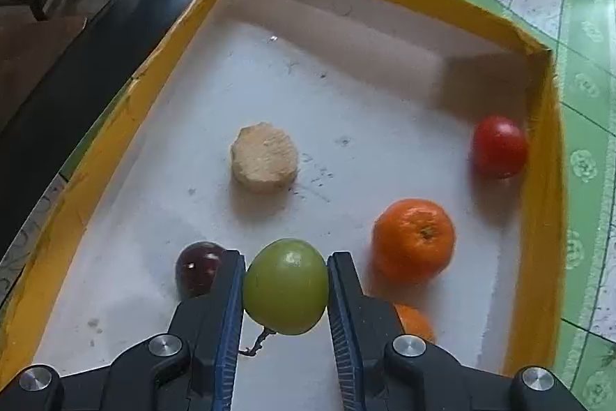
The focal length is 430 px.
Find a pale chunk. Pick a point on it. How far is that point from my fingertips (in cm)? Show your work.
Where the fingertips would meet: pixel (282, 276), depth: about 13.1 cm
Pale chunk: pixel (264, 154), depth: about 18.7 cm
Forward = object depth - fingertip depth = 18.7 - 13.1 = 5.6 cm
Right of the fingertips: about -0.8 cm
Down from the fingertips: about -3.9 cm
Distance = sqrt(forward^2 + right^2 + down^2) = sqrt(5.6^2 + (-0.8)^2 + (-3.9)^2) = 6.9 cm
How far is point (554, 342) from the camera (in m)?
0.132
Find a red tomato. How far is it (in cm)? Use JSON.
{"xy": [498, 146], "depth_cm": 19.1}
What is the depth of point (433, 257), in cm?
16.2
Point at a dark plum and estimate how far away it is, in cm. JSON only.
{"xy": [200, 266], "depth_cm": 15.4}
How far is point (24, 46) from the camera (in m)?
0.593
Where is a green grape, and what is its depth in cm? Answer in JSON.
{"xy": [286, 285], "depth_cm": 10.9}
